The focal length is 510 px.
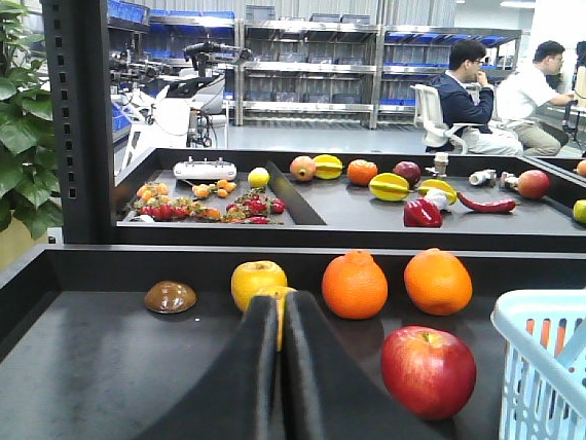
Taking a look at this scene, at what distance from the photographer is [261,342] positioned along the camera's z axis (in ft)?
0.30

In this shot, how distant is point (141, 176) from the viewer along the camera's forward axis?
1373 mm

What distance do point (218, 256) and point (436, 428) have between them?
0.40 metres

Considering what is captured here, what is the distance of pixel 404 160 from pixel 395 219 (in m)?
0.46

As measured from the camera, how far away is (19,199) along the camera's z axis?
2.20 metres

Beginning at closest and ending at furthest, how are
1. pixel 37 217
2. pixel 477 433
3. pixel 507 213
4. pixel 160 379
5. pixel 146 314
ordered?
pixel 477 433
pixel 160 379
pixel 146 314
pixel 507 213
pixel 37 217

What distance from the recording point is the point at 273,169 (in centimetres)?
149.1

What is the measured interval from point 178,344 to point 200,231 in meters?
0.28

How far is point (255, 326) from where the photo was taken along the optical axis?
9.9 centimetres

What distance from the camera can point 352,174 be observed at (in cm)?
150.4

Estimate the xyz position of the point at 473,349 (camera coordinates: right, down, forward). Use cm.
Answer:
(24.2, 17.3, 69.7)

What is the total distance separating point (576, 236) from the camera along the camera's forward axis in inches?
37.37

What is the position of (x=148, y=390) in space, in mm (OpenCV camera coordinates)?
(-161, 190, 575)

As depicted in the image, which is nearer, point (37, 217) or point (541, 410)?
point (541, 410)

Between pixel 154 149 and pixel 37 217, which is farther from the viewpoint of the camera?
pixel 37 217

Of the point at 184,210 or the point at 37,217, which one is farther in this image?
the point at 37,217

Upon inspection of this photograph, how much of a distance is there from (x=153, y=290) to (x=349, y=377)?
71.8 centimetres

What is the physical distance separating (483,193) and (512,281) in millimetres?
675

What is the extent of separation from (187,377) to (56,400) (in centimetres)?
14.1

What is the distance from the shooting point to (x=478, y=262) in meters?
0.83

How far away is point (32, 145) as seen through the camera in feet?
6.46

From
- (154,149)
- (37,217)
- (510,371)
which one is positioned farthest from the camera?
(37,217)

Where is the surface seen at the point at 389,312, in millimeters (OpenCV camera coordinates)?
(147, 140, 784)
